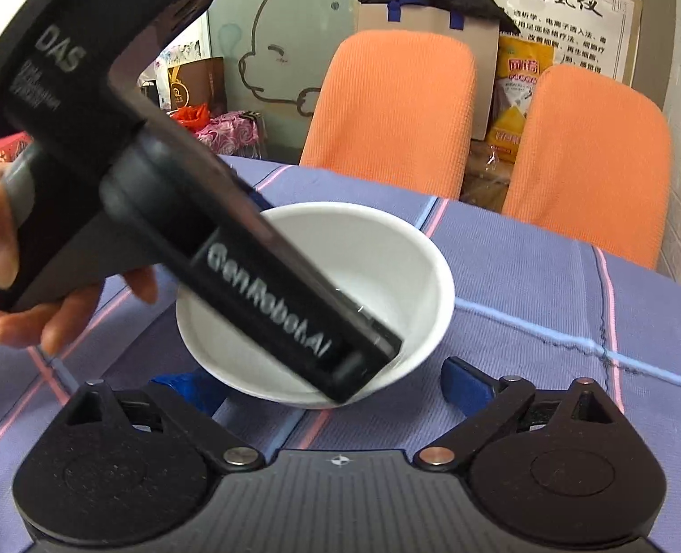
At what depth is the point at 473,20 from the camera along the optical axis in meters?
0.679

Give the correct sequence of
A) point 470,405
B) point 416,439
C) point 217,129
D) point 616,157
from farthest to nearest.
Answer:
point 217,129 → point 616,157 → point 416,439 → point 470,405

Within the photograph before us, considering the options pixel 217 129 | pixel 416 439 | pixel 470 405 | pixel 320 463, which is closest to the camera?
pixel 320 463

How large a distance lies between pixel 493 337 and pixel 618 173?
0.645m

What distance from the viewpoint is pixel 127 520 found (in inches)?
1.28

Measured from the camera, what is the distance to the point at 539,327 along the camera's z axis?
7.08 inches

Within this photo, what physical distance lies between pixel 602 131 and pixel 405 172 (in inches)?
18.24

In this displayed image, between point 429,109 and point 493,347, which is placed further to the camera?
point 429,109

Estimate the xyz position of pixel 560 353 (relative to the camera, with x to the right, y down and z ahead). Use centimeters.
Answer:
(13.1, 4.6, 16.4)

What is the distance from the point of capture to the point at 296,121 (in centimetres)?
143.1

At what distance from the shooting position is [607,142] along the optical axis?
0.491 metres

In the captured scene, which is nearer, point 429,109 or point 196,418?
point 196,418

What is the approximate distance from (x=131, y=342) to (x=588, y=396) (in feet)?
0.749

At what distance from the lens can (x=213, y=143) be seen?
3.669ft

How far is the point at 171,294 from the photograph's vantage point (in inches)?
8.21

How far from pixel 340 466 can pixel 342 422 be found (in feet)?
0.323

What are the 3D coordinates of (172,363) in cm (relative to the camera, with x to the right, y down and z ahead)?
(-9.5, 4.9, 16.9)

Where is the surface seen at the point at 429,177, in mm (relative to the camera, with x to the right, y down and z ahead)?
(187, -208, 664)

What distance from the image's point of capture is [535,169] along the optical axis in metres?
0.587

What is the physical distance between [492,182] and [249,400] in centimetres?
89.9

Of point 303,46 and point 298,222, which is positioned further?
point 303,46

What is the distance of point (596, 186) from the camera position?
0.537 metres

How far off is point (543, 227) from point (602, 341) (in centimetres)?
55.4
